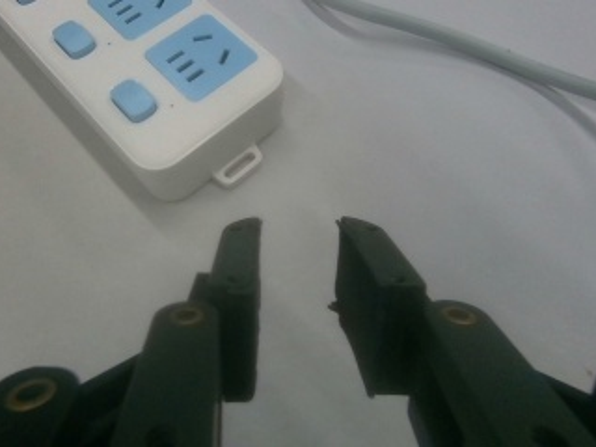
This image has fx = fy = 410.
Of the surface at (384, 295) and the surface at (580, 244), the more remote from the camera is the surface at (580, 244).
Of the surface at (332, 58) and the surface at (218, 27), the more remote from the camera is the surface at (332, 58).
Of the surface at (306, 360) and the surface at (423, 135), the more remote from the camera is the surface at (423, 135).
Seen from the camera, the surface at (544, 86) lies at a depth of 20.1 cm.
The surface at (384, 295) lies at a distance from the surface at (423, 135) of about 13.0 cm.
The surface at (218, 27) and the surface at (332, 58) sit about 6.1 cm from each other.
The surface at (544, 86) and the surface at (306, 360) are 17.0 cm apart.
